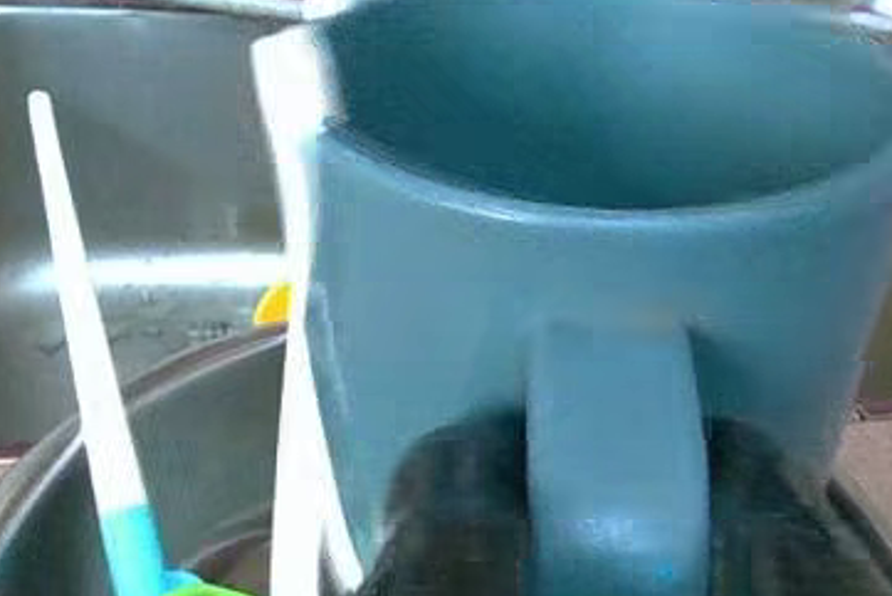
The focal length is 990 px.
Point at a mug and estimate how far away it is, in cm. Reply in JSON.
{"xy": [505, 216], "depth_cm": 9.0}
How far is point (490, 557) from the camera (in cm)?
7.5
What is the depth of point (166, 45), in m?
0.46
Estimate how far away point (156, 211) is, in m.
0.51
